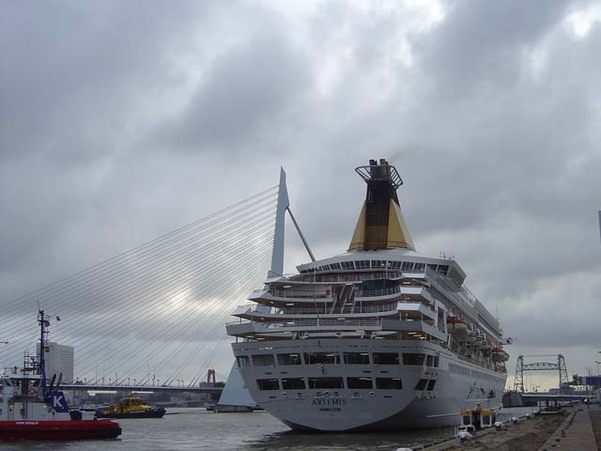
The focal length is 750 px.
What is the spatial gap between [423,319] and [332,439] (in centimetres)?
994

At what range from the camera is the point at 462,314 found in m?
60.6

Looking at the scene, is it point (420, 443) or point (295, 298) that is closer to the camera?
point (420, 443)

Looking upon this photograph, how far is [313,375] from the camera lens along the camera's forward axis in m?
40.8

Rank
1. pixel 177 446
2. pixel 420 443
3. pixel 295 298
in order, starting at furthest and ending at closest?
pixel 295 298, pixel 177 446, pixel 420 443

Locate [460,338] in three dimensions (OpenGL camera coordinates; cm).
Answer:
(1195, -845, -5625)

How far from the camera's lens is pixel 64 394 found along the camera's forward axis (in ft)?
152

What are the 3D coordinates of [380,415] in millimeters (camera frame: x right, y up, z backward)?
(4318, -10228, -40531)

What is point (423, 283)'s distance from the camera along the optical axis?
4800 cm

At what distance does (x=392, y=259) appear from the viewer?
173 ft

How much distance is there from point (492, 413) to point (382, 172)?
24.8m

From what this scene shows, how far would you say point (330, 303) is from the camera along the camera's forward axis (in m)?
47.8

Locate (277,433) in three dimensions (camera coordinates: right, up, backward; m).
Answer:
(-1.45, -13.12, -47.53)

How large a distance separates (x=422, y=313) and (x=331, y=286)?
7183mm

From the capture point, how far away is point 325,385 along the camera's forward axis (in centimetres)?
4084

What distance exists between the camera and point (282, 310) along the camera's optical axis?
48531mm

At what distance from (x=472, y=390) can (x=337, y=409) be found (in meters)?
20.8

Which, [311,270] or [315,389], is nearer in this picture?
[315,389]

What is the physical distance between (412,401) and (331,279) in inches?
426

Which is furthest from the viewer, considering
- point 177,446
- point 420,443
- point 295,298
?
point 295,298

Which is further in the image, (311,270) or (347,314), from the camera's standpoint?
(311,270)

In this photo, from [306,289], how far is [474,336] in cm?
1763

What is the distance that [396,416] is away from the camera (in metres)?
41.4
